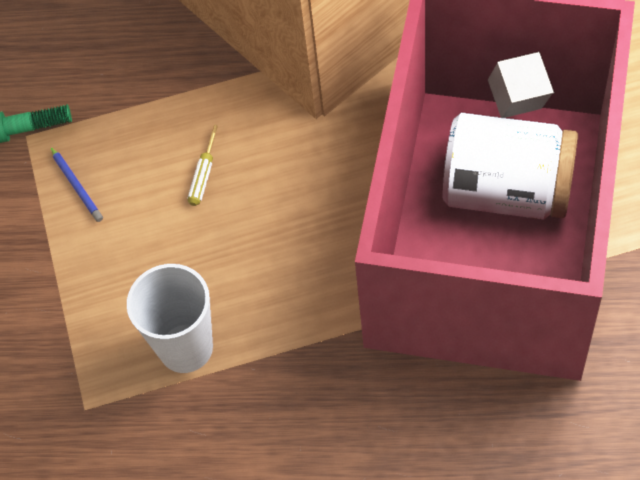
**I want to know how far the cup at (173, 312) is from the camera.**
About 4.1 ft from the camera.

**How far back from the lens is the bolt at (33, 121)?**
Its depth is about 4.5 ft.

**Estimate depth: the jar at (509, 166).**
Around 4.1 ft.

**The bolt at (33, 121) to the spot at (487, 351), how far?**
Around 1.7 ft, point to point.

